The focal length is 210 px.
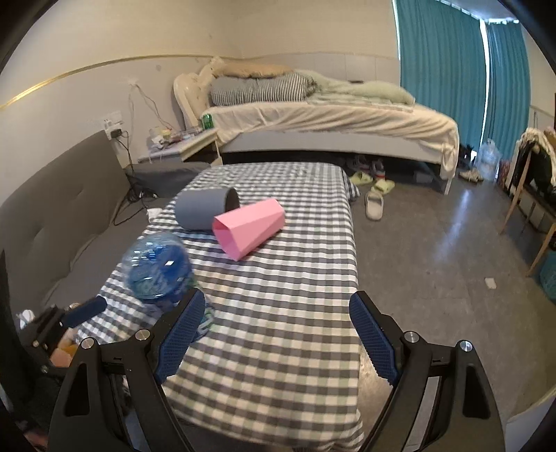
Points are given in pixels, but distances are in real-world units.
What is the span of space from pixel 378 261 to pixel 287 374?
0.879 meters

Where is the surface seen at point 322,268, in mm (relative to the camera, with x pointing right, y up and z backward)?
(59, -47, -278)

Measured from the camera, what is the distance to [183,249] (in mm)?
182

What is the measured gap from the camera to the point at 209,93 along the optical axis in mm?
1506

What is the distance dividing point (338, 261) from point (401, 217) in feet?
3.638

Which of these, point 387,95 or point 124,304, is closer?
point 124,304

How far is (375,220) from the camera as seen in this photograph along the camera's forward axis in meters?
1.157

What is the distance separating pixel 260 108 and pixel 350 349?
5.060 ft

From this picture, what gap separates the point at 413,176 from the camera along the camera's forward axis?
1.528 metres

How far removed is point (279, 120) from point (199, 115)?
67.4 cm

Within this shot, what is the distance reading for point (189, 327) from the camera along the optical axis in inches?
3.52

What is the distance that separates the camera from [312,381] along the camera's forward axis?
0.167 meters

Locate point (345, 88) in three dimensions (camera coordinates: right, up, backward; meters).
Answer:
(0.613, 1.309, -1.536)

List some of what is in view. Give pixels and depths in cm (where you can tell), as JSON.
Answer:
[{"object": "chair", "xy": [531, 195]}, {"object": "nightstand", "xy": [194, 142], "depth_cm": 115.1}, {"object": "grey sofa", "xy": [51, 216]}, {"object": "table", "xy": [278, 365], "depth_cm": 18.3}, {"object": "pink cup", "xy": [248, 227], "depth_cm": 28.3}, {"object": "bed", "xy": [329, 122], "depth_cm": 127.8}]

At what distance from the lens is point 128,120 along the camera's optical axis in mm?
955

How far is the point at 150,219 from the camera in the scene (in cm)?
75.7

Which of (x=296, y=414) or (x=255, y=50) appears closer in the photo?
(x=296, y=414)

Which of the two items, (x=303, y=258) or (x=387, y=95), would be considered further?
(x=387, y=95)
